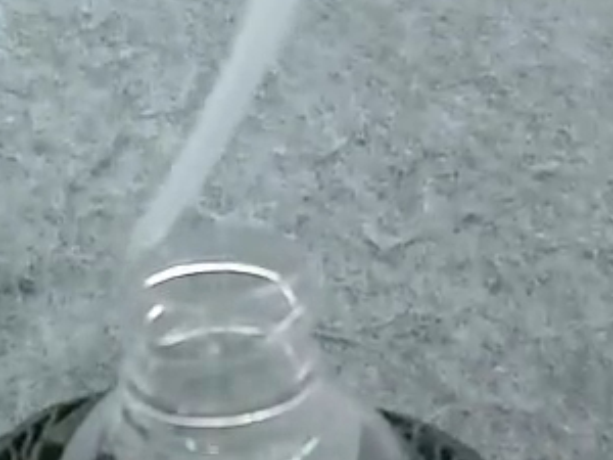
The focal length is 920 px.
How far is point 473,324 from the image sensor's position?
0.949 ft

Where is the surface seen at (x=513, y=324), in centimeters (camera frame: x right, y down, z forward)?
(6.6, 3.0, 29.4)

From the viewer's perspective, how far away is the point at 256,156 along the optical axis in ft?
0.999

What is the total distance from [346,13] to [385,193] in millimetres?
92

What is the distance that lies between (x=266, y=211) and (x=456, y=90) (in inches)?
4.28

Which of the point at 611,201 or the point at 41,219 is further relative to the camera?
the point at 611,201

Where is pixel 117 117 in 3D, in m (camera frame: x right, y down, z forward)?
(-0.060, -0.036, 0.295)

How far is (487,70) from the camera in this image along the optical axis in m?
0.371

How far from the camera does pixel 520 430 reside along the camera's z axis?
10.66 inches

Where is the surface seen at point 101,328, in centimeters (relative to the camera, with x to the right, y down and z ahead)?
(-5.6, 2.7, 24.8)

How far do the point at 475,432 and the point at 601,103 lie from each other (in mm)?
174

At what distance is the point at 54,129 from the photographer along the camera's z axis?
0.284 meters

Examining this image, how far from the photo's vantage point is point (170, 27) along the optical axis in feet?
1.076

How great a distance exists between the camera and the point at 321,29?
35.7cm

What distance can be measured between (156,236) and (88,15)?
0.095 meters

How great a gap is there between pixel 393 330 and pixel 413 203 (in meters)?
0.054

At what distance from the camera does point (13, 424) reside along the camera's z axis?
0.735 feet

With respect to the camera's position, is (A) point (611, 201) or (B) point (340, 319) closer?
(B) point (340, 319)

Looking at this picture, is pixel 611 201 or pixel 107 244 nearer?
pixel 107 244

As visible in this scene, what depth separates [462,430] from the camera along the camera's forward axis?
26.4cm

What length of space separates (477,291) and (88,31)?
0.156 meters
